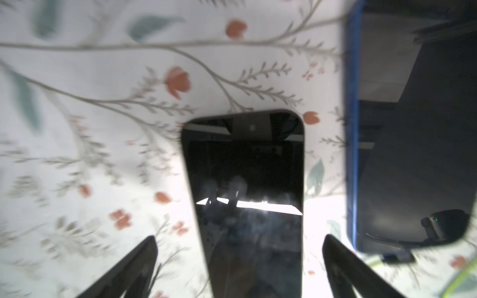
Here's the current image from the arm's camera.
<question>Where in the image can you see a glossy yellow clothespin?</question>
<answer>This photo doesn't show any glossy yellow clothespin.</answer>
<question>Sideways adjustment for the blue-cased phone at [413, 154]?</question>
<answer>Best guess: 99 millimetres to the right.</answer>
